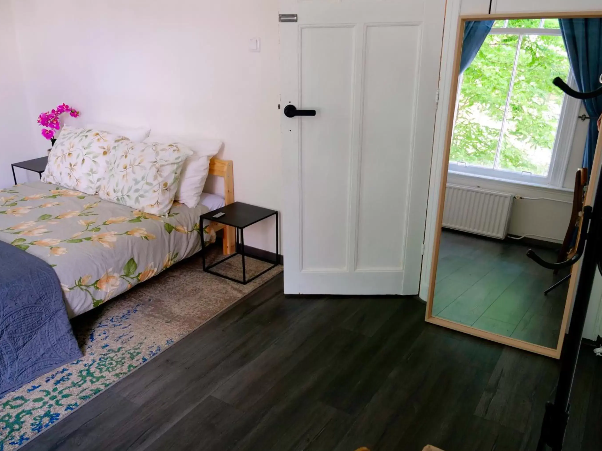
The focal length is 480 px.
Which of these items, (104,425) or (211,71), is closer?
(104,425)

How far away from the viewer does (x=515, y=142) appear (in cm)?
282

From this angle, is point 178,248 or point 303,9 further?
point 178,248

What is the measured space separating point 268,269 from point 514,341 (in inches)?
63.7

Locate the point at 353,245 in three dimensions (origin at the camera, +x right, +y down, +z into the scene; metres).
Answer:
(0.31, 0.12, 2.82)

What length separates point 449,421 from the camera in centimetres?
197

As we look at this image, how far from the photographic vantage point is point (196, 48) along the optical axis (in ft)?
10.8

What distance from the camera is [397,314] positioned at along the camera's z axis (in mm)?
2754

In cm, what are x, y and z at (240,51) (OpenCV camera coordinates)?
(-39, -113, 311)

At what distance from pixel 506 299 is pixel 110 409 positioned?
7.14ft

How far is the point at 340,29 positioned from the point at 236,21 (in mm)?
916

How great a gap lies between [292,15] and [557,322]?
215cm

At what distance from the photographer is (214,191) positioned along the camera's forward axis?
11.7 feet

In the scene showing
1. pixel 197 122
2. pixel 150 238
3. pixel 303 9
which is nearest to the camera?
pixel 303 9

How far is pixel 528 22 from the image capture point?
96.8 inches

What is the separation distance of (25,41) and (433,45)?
3.76 meters

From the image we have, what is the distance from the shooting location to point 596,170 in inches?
84.9

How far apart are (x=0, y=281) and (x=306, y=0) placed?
1.98 metres

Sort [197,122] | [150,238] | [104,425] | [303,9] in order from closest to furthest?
[104,425] → [303,9] → [150,238] → [197,122]

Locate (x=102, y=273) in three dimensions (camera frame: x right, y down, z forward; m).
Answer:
(-1.06, 0.26, 2.59)

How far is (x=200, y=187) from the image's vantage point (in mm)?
3311

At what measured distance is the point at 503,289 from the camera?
9.39 ft

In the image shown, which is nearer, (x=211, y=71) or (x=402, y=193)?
(x=402, y=193)
